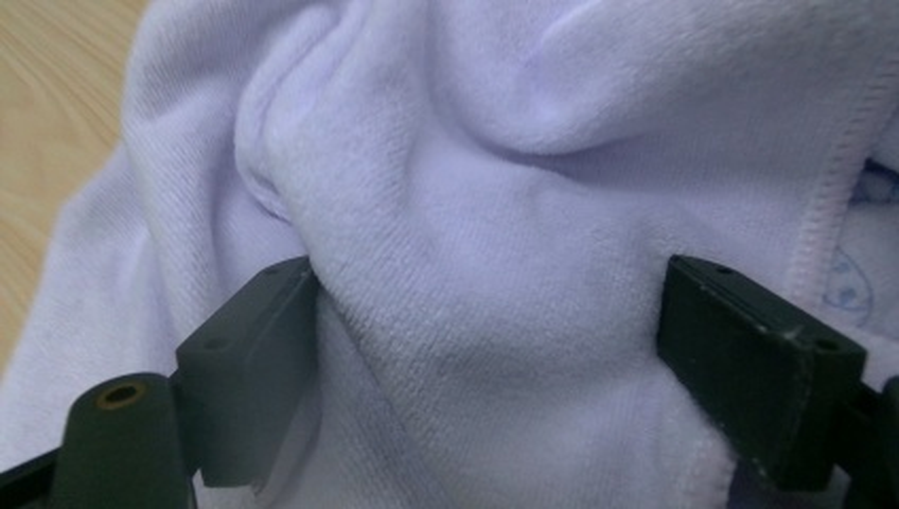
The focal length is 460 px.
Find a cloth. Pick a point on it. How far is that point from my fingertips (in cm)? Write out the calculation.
Where the fingertips would meet: at (484, 289), depth ≈ 11.2 cm
Cloth: at (488, 151), depth ≈ 11.0 cm
Ahead = object depth − fingertip depth = 11.0 − 11.2 = -0.2 cm
Right of the fingertips ≈ 0.1 cm
Down from the fingertips ≈ -3.3 cm
Total distance = √(ahead² + right² + down²) = √((-0.2)² + 0.1² + (-3.3)²) = 3.3 cm
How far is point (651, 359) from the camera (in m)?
0.090
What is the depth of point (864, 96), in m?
0.088
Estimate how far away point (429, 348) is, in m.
0.081
